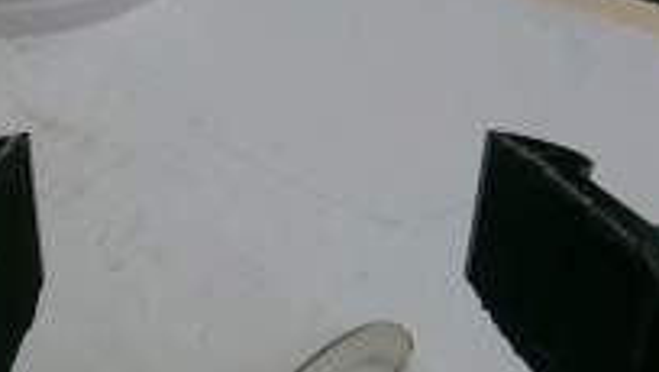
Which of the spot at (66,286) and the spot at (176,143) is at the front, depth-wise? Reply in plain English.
Going with the spot at (66,286).
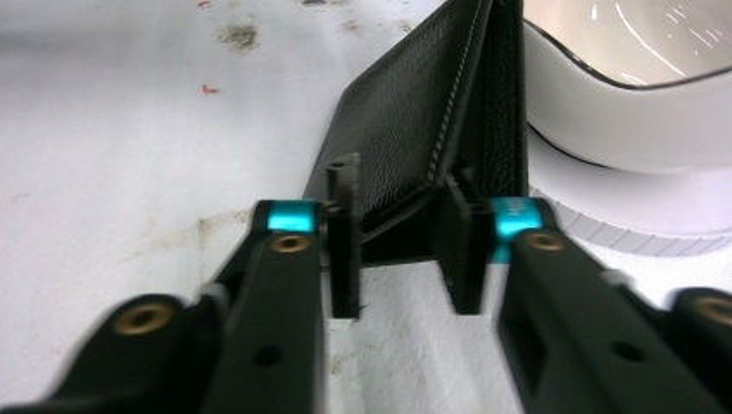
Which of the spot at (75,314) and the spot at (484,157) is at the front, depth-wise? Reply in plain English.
Going with the spot at (484,157).
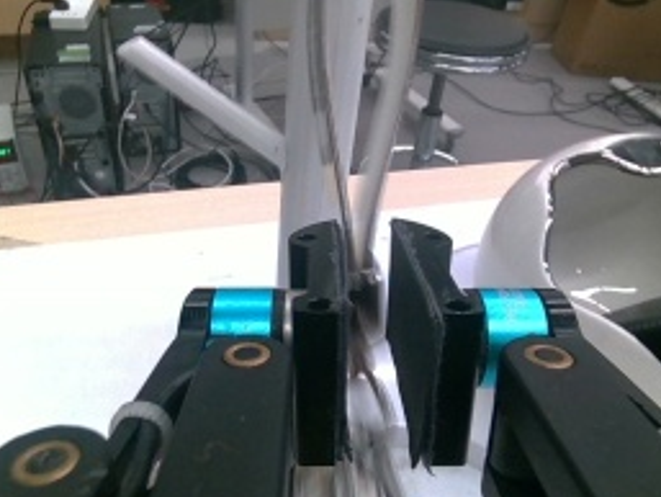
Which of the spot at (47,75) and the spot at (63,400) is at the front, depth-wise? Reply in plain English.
Going with the spot at (63,400).
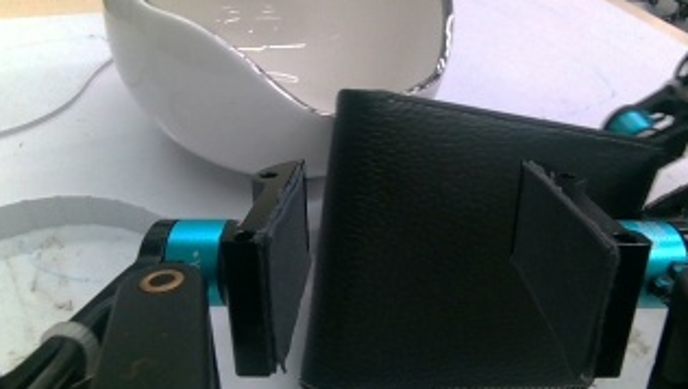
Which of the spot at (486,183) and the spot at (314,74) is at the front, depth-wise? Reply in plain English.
Going with the spot at (486,183).
